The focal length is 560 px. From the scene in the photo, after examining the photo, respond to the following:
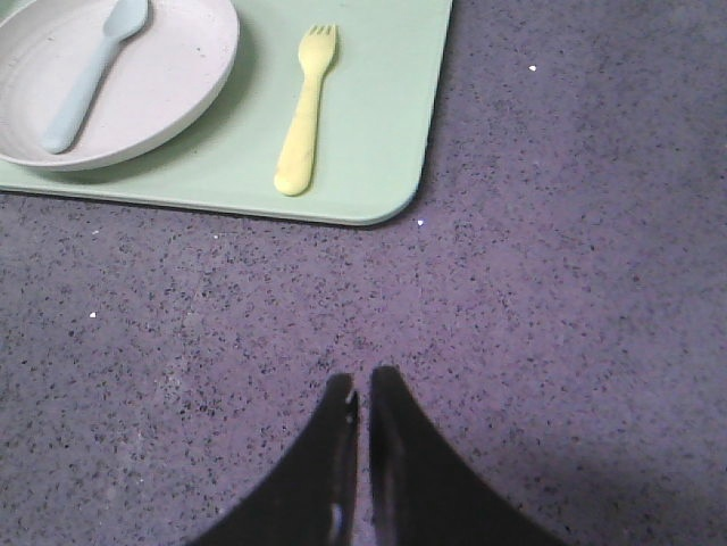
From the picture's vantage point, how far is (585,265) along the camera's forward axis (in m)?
0.30

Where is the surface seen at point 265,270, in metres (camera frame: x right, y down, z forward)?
(-0.054, 0.006, 0.321)

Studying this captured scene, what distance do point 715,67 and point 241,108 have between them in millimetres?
311

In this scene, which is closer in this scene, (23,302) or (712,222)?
(712,222)

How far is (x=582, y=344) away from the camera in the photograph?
10.97 inches

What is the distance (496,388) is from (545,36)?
25.7 centimetres

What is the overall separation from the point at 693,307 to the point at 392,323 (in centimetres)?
15.0

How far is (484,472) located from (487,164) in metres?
0.18

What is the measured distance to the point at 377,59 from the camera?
0.40 m

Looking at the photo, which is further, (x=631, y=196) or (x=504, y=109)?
(x=504, y=109)

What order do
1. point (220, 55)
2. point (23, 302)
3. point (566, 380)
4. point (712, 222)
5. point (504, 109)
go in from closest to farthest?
point (566, 380)
point (712, 222)
point (23, 302)
point (504, 109)
point (220, 55)

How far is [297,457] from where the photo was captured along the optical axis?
0.08 meters

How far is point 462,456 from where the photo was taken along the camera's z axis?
0.26m

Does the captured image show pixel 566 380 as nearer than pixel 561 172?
Yes

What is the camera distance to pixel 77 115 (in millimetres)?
384

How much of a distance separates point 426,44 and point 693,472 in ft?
1.00

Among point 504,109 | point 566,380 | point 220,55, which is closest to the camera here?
point 566,380

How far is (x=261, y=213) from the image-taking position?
32.8 cm

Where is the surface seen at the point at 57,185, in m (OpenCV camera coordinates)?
(-0.192, -0.047, 0.358)

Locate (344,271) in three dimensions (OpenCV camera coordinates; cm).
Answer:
(-0.9, 0.6, 31.5)

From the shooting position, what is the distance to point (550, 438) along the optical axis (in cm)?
25.8

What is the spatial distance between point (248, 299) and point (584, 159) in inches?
8.43

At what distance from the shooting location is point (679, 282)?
290 mm
